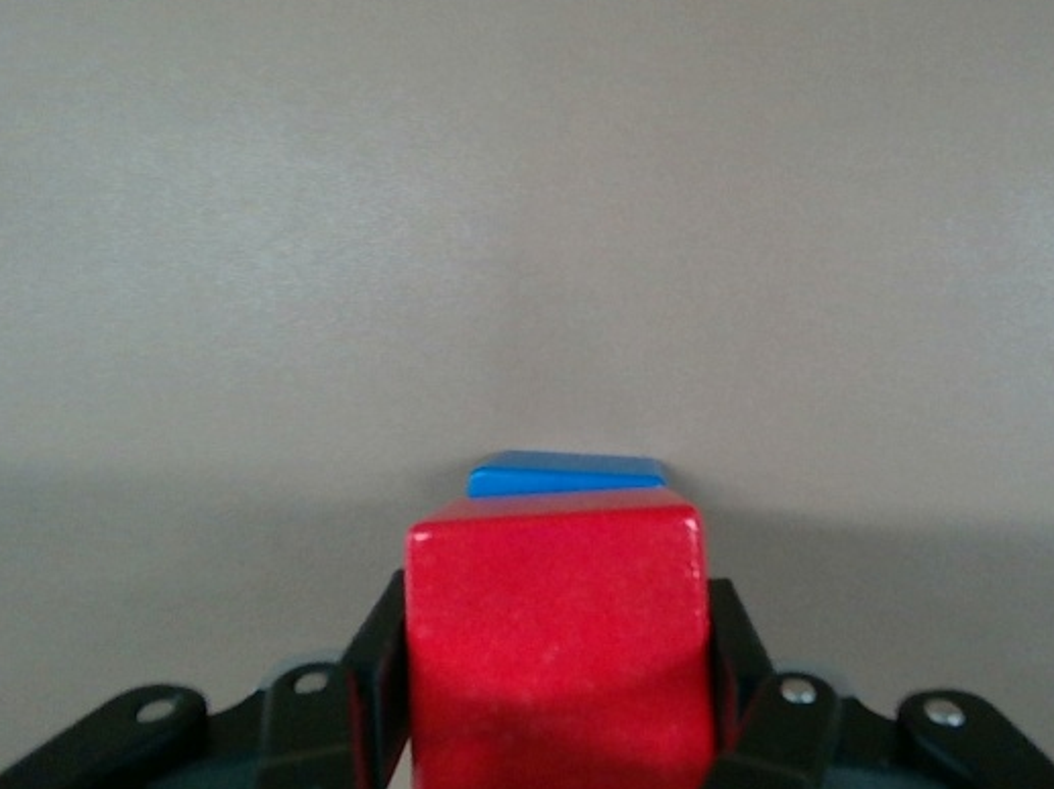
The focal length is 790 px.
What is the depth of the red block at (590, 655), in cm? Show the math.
Actual size ≈ 5.1 cm
Opposite edges: (409, 663), (708, 650)
Apparent size = √((708 - 409)² + (663 - 650)²) = 299 px
Depth = focal length · actual size / apparent size = 790 · 5.1 / 299 = 13.5 cm
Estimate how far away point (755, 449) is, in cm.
23.9
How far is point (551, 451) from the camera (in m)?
0.239
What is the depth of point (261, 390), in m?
0.241
